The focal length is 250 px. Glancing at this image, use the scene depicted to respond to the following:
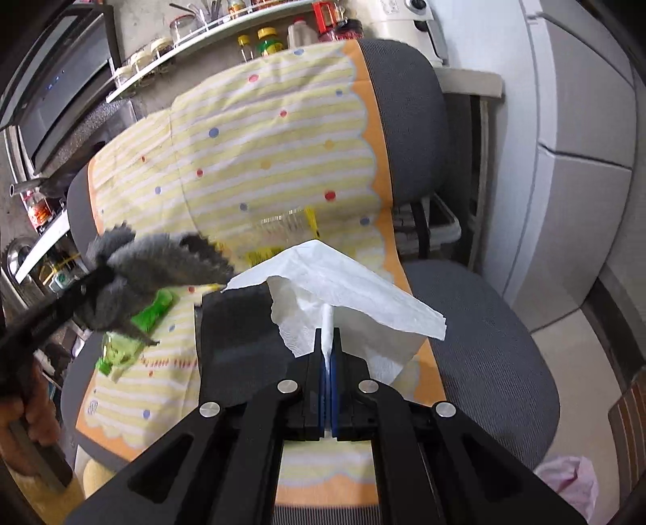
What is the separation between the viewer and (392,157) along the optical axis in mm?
304

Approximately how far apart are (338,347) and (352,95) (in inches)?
12.55

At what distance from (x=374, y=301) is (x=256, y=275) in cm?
7.4

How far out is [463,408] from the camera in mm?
185

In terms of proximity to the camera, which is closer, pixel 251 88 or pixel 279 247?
pixel 251 88

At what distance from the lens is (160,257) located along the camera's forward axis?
0.574 feet

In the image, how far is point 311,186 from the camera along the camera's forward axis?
326 millimetres

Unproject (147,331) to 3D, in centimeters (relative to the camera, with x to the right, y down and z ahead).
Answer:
(-32.9, 10.3, 36.7)

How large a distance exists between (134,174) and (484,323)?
58.1 centimetres

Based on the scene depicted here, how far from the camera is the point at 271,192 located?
0.327 metres

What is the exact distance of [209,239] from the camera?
0.363 meters

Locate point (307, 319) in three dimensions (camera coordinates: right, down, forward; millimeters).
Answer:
(-10, 24, 138)

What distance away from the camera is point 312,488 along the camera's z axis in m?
0.161

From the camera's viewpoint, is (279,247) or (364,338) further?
(279,247)

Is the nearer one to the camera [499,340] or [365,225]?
[499,340]

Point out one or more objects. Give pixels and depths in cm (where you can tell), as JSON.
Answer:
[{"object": "white cabinet", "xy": [573, 161]}, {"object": "white paper tissue", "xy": [339, 282], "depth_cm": 13.3}, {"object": "pink bag", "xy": [565, 480]}, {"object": "black sheet", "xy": [238, 343], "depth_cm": 25.9}]

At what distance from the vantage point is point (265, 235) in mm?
370

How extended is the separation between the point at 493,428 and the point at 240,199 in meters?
0.410
